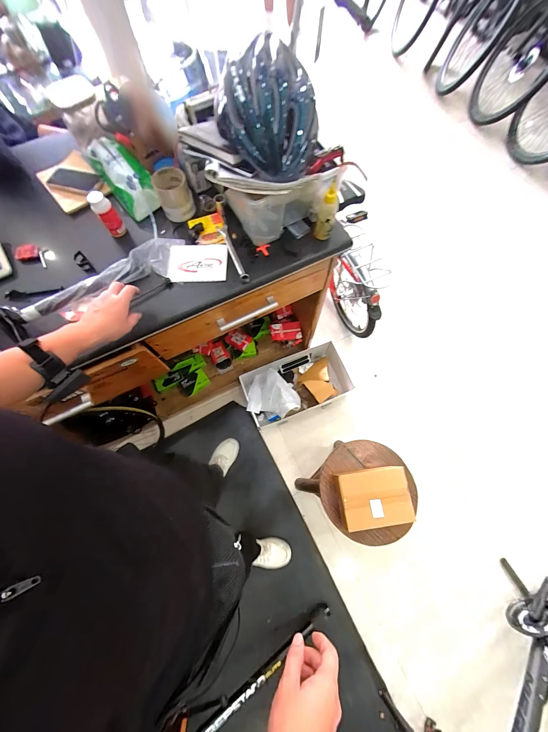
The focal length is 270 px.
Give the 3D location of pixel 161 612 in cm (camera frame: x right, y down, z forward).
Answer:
(-10.6, 23.2, 25.1)

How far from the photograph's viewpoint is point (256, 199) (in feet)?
1.820

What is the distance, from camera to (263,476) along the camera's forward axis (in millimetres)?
1376

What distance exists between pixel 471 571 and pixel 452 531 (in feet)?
0.534

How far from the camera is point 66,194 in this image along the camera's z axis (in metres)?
0.736

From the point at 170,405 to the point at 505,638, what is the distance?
5.808 feet

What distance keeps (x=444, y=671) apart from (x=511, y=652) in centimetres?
27.7

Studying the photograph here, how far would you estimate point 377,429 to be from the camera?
1.603 m

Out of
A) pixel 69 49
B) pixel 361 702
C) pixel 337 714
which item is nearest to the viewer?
pixel 337 714

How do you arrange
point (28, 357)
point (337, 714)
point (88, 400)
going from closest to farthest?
point (337, 714) < point (28, 357) < point (88, 400)

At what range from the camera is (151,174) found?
0.688 meters

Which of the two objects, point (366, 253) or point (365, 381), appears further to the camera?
point (365, 381)

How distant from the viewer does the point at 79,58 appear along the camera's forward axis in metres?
1.383

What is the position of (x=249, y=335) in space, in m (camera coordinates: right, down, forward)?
(-0.126, -0.158, 1.372)

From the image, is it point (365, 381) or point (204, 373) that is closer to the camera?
point (204, 373)

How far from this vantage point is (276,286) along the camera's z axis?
74.8cm

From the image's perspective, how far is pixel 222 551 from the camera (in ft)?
1.329

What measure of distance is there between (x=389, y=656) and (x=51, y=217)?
2039mm

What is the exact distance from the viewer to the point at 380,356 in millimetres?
1537

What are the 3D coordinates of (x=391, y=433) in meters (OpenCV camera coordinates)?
(0.705, 0.402, 1.610)

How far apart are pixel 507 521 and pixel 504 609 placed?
371 mm

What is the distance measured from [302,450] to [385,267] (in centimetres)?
95.3

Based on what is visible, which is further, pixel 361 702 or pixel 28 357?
pixel 361 702
